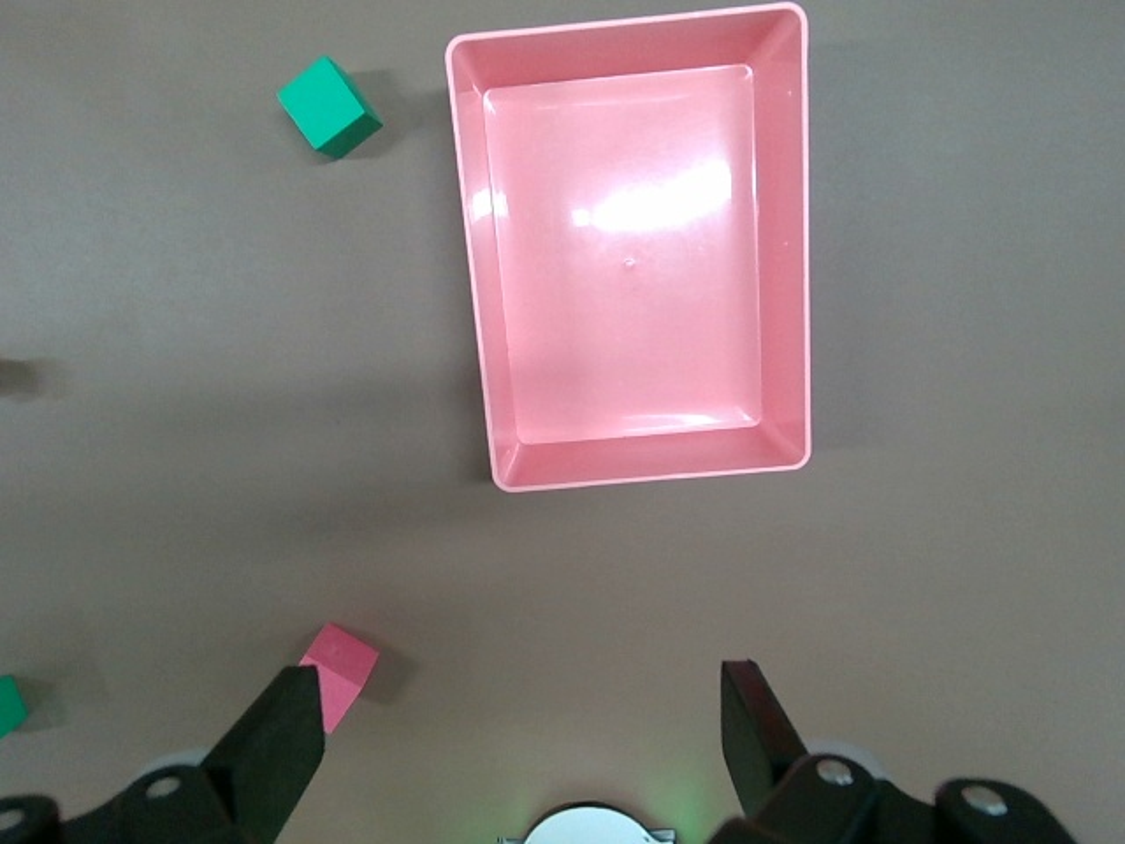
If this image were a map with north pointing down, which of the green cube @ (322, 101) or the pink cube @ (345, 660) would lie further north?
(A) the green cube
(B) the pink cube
(B)
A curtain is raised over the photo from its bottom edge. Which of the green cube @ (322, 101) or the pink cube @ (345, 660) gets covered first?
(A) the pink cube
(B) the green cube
(A)
